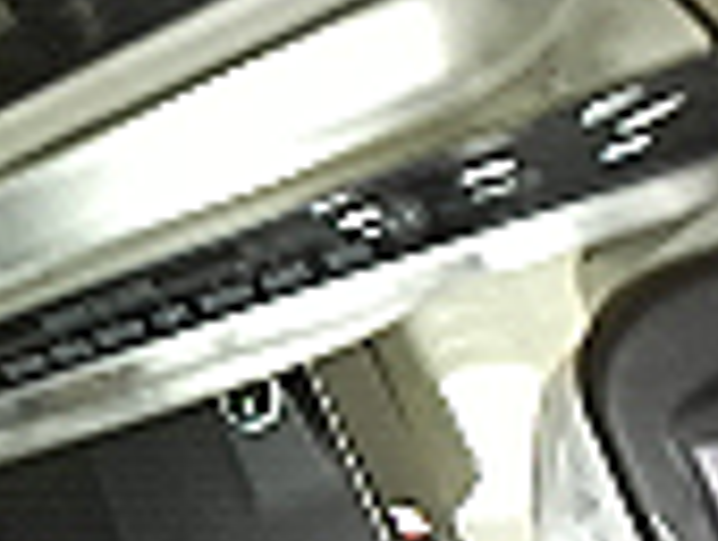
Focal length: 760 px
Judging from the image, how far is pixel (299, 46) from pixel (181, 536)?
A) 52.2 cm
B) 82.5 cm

A) 52.2 cm

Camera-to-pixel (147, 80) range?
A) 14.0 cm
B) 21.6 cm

B) 21.6 cm

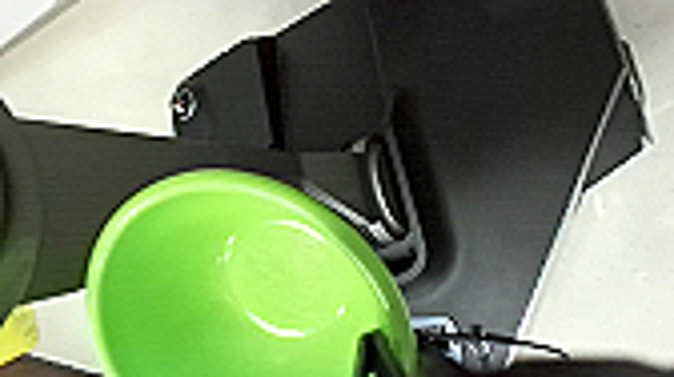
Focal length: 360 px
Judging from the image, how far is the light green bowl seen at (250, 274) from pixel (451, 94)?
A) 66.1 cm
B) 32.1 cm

B) 32.1 cm

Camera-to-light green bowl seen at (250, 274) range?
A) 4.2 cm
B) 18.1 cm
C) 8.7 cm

B) 18.1 cm

